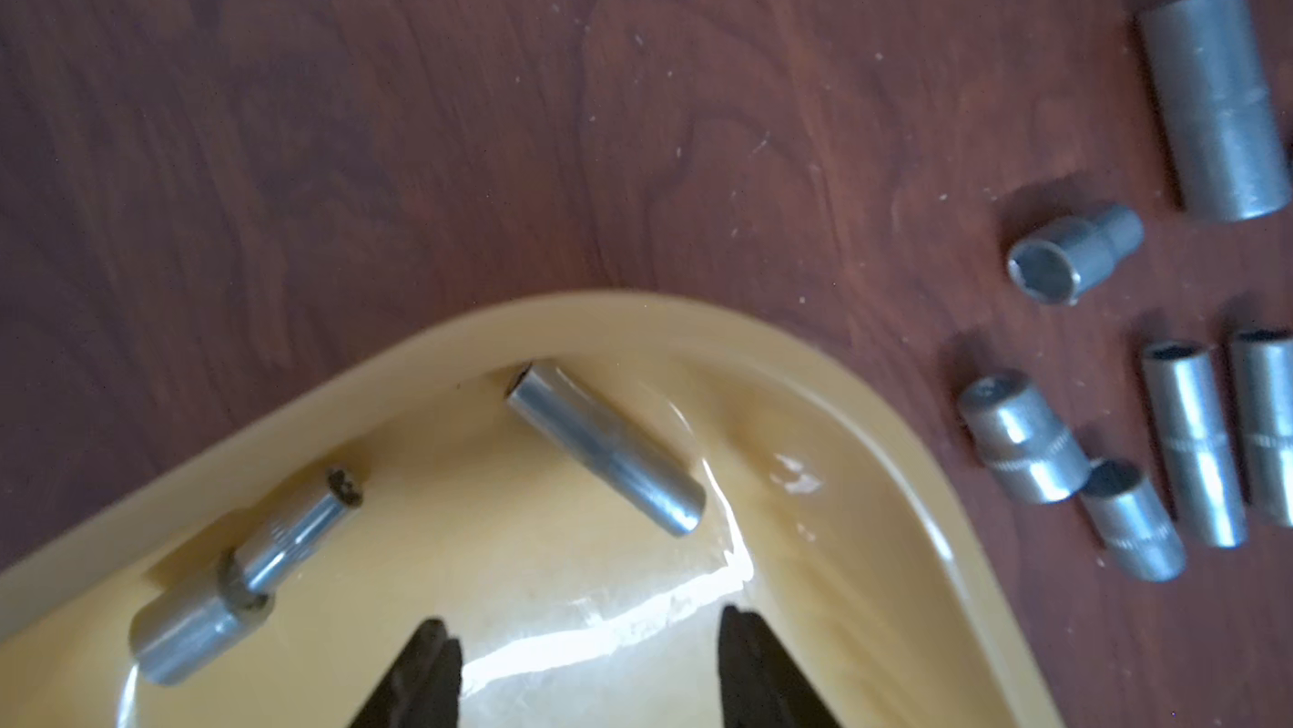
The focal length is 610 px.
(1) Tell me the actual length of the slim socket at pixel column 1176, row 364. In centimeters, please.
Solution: 5.2 cm
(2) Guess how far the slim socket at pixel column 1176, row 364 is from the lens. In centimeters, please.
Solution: 14.5 cm
